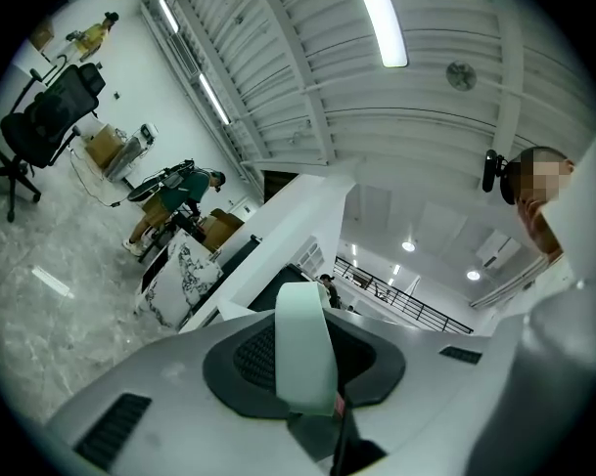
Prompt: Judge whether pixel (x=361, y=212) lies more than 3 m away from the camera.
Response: Yes

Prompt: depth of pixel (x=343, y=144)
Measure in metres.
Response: 1.73

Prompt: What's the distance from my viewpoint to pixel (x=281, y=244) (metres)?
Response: 1.28

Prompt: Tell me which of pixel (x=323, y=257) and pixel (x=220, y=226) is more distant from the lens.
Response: pixel (x=323, y=257)

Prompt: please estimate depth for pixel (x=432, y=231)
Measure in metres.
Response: 4.50

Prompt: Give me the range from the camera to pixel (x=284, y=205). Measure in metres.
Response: 2.22

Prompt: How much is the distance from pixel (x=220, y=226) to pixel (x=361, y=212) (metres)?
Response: 6.33

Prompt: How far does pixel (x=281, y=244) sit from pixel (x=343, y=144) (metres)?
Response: 1.58

